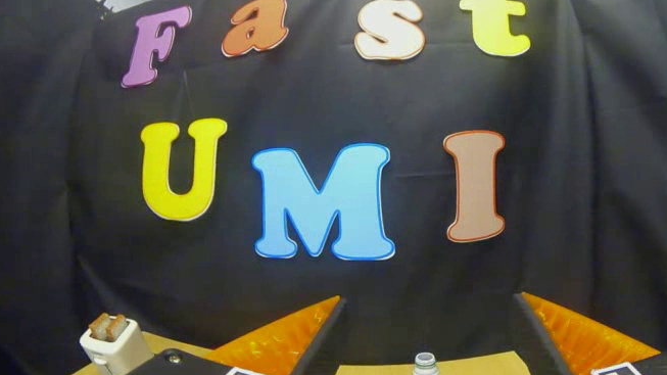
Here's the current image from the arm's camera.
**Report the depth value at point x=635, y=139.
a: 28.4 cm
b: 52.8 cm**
b

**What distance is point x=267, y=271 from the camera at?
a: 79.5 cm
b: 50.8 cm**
a

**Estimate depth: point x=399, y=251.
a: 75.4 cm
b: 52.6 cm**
a

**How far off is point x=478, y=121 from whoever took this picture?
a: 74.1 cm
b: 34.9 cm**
a

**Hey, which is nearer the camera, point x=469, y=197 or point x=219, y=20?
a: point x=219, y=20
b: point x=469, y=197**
b

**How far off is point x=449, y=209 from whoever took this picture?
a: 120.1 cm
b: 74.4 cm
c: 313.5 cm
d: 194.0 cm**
b

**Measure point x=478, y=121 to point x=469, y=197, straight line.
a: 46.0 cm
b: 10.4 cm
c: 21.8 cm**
c

